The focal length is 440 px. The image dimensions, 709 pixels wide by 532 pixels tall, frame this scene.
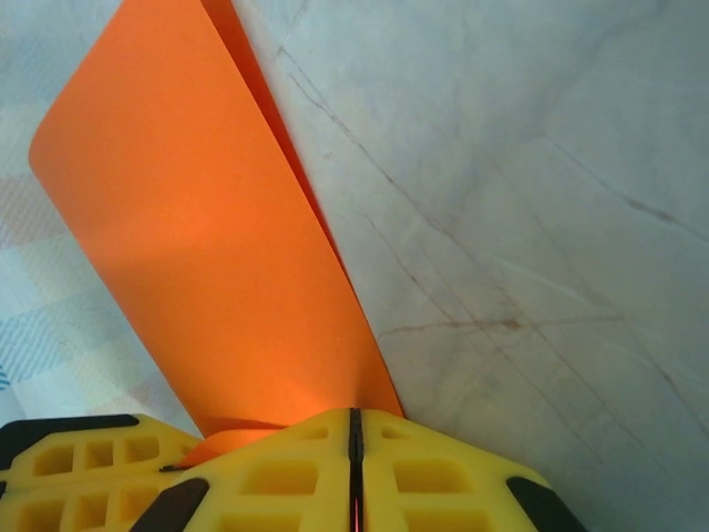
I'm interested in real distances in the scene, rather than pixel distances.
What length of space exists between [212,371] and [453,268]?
90 mm

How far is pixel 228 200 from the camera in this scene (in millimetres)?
94

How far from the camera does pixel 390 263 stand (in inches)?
2.92

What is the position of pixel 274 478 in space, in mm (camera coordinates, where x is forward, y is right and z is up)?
(70, -12, -34)

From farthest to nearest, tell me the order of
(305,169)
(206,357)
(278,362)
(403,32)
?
(206,357), (278,362), (305,169), (403,32)

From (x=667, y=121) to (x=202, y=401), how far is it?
0.458ft

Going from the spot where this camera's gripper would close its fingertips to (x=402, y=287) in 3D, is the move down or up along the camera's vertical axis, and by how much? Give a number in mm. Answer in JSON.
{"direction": "up", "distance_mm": 32}

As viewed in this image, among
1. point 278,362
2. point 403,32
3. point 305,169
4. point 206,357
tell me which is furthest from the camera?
point 206,357

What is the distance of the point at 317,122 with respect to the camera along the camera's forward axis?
74mm

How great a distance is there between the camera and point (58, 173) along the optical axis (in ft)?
0.449

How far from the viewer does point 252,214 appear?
9.1 cm

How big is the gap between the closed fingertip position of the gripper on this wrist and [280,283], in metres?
0.036

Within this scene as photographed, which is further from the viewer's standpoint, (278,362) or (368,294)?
(278,362)

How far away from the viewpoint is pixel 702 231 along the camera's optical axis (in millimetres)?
45

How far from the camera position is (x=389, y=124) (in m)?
0.065

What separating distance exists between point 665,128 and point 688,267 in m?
0.015

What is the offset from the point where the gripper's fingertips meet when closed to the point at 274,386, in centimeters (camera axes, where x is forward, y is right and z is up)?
(1.9, -2.1, 0.5)

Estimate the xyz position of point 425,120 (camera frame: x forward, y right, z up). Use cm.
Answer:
(6.1, 1.1, 2.1)

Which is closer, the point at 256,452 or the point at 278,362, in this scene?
the point at 256,452

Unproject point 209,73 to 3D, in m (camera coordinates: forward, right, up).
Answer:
(0.084, -0.027, 0.037)

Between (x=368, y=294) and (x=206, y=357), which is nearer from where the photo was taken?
(x=368, y=294)

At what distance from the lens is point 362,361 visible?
8.7 centimetres

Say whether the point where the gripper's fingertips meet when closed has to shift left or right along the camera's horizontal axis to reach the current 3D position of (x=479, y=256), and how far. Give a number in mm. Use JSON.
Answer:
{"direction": "right", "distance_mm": 17}

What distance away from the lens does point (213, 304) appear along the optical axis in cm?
11.4

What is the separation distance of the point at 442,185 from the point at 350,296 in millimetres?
29

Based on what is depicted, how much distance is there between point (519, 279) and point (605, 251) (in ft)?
0.038
